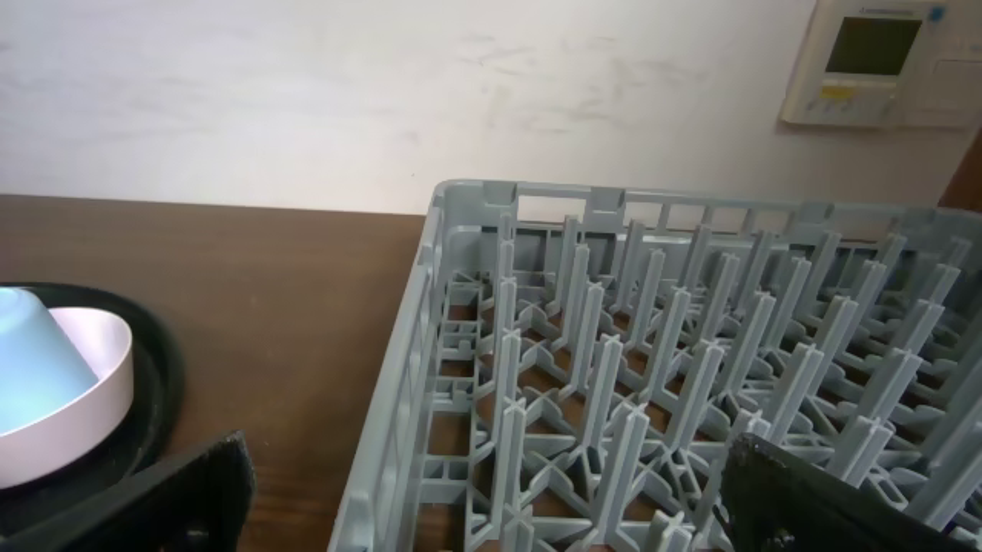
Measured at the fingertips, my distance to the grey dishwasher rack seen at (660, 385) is 0.275 m.
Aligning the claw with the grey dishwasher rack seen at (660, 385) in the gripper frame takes 0.117 m right and 0.139 m down.
